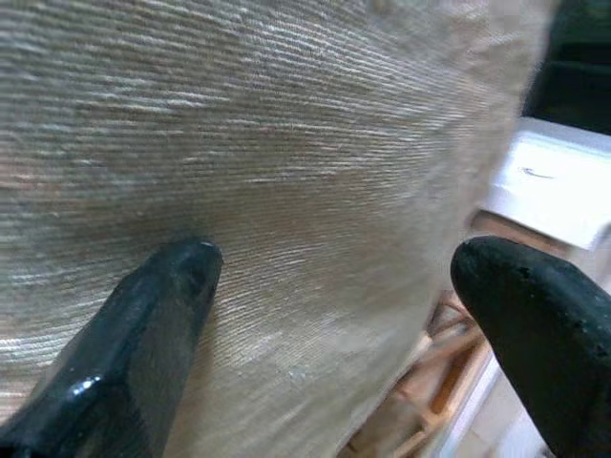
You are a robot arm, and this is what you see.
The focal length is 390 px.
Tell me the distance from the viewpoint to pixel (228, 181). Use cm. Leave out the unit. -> 9.3
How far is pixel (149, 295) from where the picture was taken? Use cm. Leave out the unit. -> 6.7
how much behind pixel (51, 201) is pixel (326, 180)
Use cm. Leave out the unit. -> 4.5
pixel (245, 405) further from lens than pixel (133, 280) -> Yes
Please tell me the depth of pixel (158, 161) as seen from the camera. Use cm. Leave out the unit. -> 8.0
